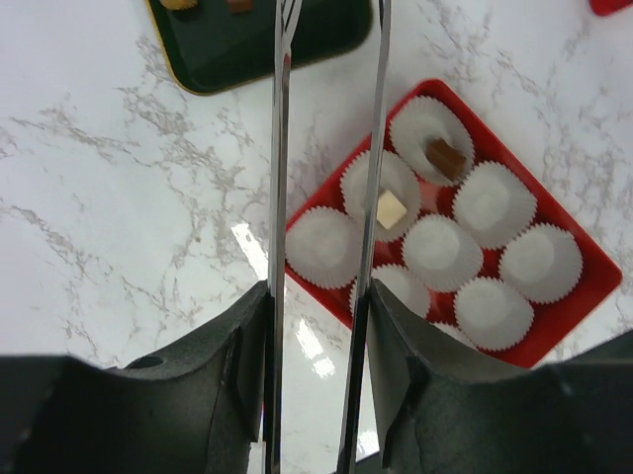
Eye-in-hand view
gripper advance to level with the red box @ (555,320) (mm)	90
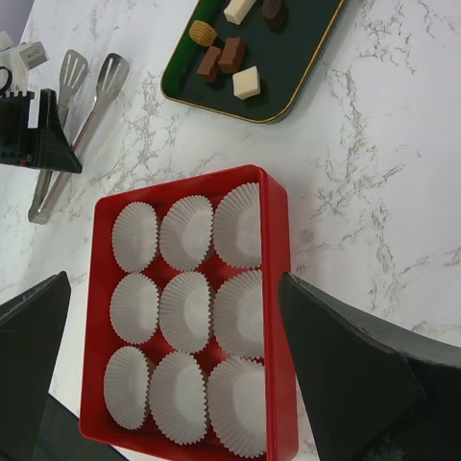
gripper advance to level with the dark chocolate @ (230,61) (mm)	330
